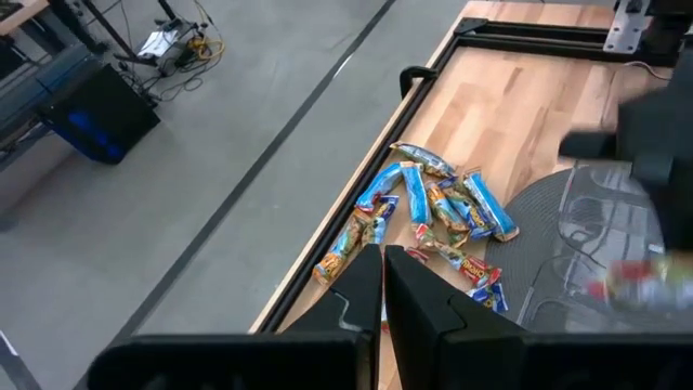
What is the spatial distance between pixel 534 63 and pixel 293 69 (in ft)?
6.492

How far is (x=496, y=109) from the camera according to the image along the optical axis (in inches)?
26.15

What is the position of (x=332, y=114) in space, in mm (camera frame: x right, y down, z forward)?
(-97, -493, 2061)

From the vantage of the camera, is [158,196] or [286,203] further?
[158,196]

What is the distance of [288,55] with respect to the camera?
8.322ft

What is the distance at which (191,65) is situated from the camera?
9.290ft

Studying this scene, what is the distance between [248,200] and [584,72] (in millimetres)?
1574

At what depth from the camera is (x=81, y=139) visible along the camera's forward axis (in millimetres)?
2139

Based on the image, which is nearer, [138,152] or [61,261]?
[61,261]

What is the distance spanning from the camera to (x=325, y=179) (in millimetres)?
1801

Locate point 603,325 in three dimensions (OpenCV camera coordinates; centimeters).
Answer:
(31.0, 15.5, 42.4)

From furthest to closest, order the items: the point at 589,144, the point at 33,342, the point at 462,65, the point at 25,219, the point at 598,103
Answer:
the point at 25,219 > the point at 33,342 > the point at 462,65 > the point at 598,103 > the point at 589,144

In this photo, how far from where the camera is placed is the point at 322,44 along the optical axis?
2501 millimetres

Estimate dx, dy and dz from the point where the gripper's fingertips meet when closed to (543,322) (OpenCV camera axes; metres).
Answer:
(0.237, 0.139, 0.335)

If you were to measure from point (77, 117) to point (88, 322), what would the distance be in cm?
121.4

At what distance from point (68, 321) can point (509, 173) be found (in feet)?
7.016

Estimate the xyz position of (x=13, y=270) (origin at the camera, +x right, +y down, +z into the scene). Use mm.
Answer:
(-1988, 425, 2056)

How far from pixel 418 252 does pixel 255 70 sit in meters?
2.385

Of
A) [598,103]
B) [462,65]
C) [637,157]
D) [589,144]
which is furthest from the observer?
[462,65]

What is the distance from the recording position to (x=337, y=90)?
2.171 meters

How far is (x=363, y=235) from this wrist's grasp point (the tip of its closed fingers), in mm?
460

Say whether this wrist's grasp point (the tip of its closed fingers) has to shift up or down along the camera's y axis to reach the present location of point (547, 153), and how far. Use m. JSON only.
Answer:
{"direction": "up", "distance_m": 0.095}

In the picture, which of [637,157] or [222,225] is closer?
[637,157]

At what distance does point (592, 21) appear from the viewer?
72.8 centimetres

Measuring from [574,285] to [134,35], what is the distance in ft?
12.661

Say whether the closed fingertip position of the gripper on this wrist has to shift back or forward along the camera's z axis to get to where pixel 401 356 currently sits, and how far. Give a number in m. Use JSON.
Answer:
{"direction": "back", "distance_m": 0.028}

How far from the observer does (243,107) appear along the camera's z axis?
2.342m
